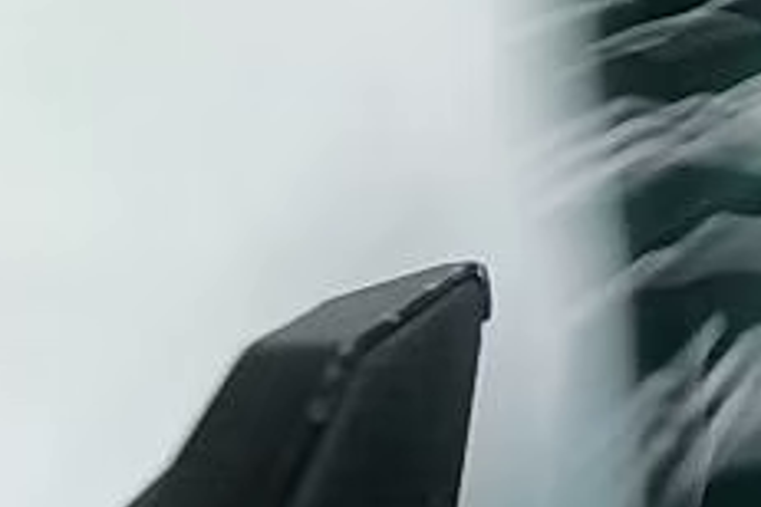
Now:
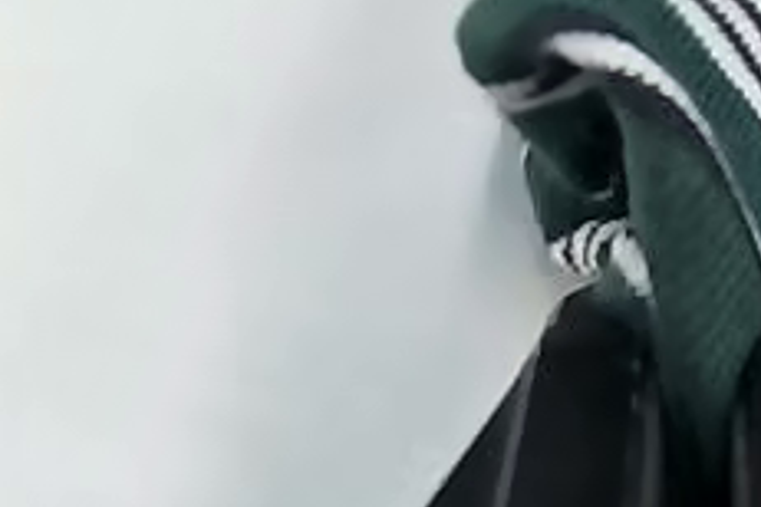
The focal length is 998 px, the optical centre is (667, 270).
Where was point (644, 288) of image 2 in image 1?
moved
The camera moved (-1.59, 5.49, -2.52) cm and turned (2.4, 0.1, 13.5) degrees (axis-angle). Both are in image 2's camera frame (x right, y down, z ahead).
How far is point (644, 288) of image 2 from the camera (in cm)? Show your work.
Match in image 1: it moved, so can't triangulate
Estimated depth ≈ 7.3 cm
